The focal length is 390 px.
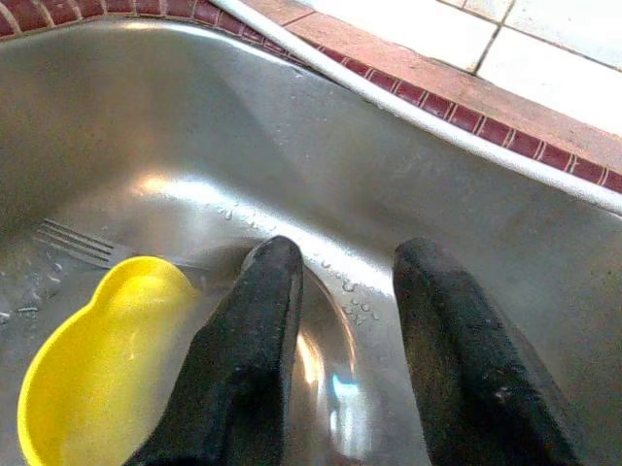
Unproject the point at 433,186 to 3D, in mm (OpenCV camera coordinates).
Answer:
(81, -28, 257)

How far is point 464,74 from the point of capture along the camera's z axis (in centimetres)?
28.7

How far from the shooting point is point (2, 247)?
0.791 ft

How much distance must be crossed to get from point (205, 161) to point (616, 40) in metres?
0.30

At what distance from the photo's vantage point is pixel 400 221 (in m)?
0.29

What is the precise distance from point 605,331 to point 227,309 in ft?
0.86

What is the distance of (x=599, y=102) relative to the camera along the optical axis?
270 mm

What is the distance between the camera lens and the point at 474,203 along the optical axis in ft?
0.82

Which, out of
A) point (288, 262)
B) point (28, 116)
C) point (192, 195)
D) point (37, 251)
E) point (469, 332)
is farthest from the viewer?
point (192, 195)

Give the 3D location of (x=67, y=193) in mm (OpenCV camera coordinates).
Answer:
(-168, -24, 269)

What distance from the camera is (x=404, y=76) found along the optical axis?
10.21 inches

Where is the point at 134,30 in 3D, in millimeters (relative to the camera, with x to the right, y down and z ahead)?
(-112, -127, 248)

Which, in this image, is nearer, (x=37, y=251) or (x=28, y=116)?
(x=28, y=116)

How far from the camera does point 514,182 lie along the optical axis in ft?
0.76

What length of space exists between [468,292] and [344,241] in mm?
252

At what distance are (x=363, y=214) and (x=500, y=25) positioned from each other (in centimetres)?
16.1

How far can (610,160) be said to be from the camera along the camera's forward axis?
0.805ft

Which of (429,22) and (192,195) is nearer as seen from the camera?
(429,22)

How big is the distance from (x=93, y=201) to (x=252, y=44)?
161 millimetres

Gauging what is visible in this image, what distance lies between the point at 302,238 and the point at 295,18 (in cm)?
16.8

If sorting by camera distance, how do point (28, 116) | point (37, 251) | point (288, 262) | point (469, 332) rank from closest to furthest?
point (469, 332)
point (288, 262)
point (28, 116)
point (37, 251)

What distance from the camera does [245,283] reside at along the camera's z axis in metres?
0.07

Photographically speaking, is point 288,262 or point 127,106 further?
point 127,106
